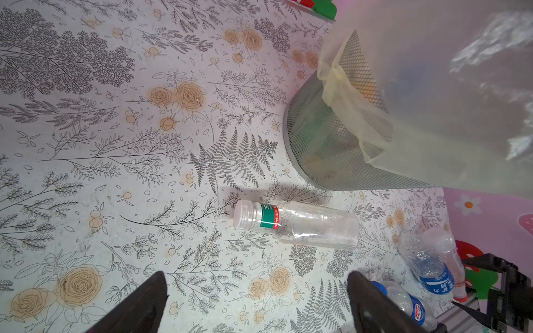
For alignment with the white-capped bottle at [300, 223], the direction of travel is right.
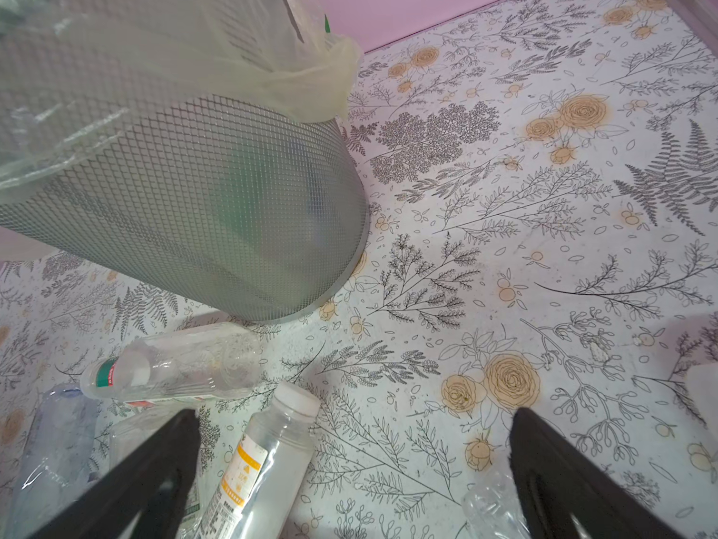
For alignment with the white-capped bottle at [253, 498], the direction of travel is left.
